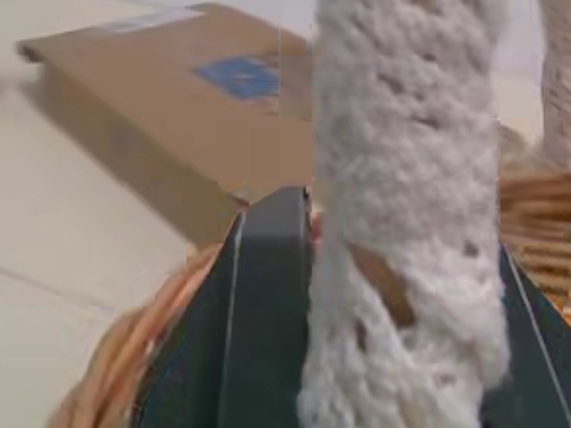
Work out how far the spot at pixel (55, 118) is from the camera's viewpoint. Report lengths in cm.

50.8 cm

Tell me the distance from the camera to the spot at pixel (69, 142). Report lengths in cm.

49.0 cm

In this picture, how far from the camera is the spot at pixel (4, 307) (cm)?

35.6 cm

What is the depth value of the spot at pixel (418, 101) (cm)?

5.8 cm

I want the depth gap: how far behind the spot at pixel (275, 283) is the spot at pixel (97, 415) (cm)?

6.7 cm

Say how far the spot at pixel (55, 118) is from the spot at pixel (275, 283). Report lengths in cm.

46.5 cm

I'd like the distance from the camera to the spot at pixel (163, 427). Report lengths in cm.

6.5 cm

Let me check the distance from the spot at pixel (69, 142) to the spot at pixel (4, 307). Report lengths in cm.

16.1 cm

